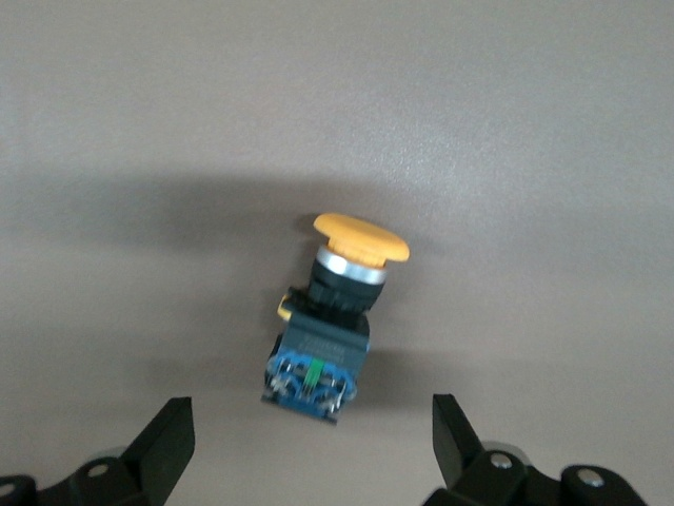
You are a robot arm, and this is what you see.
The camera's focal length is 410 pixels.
The distance between the camera and pixel (405, 466) comes out to 0.197 m.
Comparing how far pixel (198, 359) and pixel (467, 429) are from the camera, the farther is pixel (198, 359).
The camera sees pixel (277, 25) at a depth of 0.164 m.
The depth at pixel (363, 200) is 0.177 m.
Pixel (194, 169) appears at a camera distance of 0.174 m.
Looking through the camera, pixel (20, 354) is about 0.187 m away.
Straight-line distance, pixel (467, 429) to pixel (363, 200): 0.098 m.
